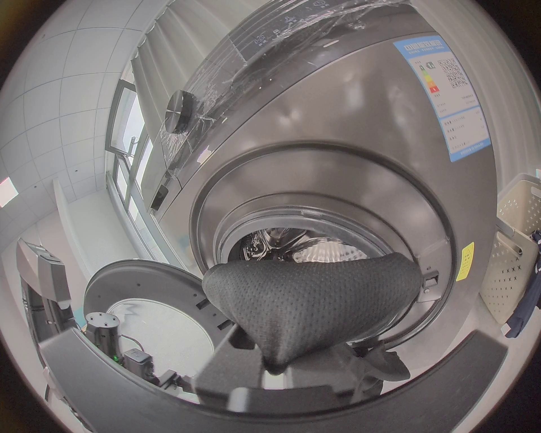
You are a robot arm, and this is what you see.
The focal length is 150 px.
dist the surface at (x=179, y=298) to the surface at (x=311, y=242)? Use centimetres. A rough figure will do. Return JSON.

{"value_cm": 44}

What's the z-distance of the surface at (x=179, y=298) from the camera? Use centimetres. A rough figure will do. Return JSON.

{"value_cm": 27}

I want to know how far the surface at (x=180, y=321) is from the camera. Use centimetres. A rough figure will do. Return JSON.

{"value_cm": 25}

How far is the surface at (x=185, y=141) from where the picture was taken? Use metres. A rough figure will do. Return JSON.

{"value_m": 0.17}

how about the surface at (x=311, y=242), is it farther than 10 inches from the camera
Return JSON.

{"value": true}

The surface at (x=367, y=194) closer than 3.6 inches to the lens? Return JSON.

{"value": false}

